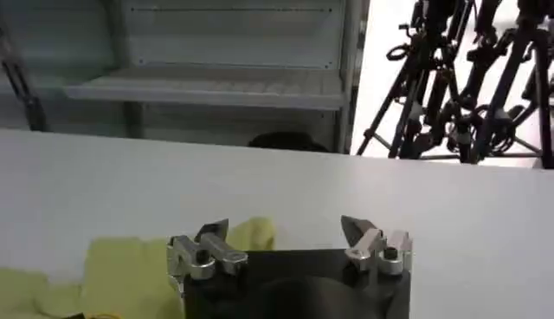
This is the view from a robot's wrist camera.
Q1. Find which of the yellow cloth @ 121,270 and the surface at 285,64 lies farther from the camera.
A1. The surface at 285,64

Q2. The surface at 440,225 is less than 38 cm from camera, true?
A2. Yes

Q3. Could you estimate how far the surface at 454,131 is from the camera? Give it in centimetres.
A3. Approx. 97.0 cm

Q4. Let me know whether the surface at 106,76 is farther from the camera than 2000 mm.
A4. No

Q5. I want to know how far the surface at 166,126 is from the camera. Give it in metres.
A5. Approx. 1.313 m

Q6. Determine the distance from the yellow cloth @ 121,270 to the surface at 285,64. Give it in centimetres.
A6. Approx. 105.5 cm

